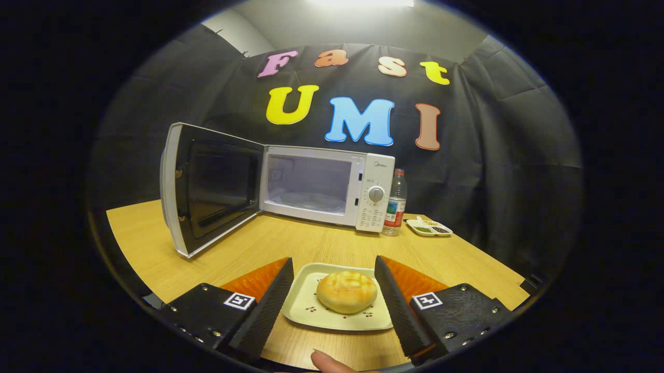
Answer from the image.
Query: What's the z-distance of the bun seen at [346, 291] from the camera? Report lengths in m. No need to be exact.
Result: 0.17 m
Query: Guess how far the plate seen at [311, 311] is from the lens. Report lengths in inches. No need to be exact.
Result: 7 in
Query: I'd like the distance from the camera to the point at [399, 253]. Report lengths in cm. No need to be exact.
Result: 37 cm
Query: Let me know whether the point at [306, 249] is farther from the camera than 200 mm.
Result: yes
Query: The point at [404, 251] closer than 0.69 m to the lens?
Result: yes
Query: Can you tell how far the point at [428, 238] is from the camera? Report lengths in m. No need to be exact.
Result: 0.47 m
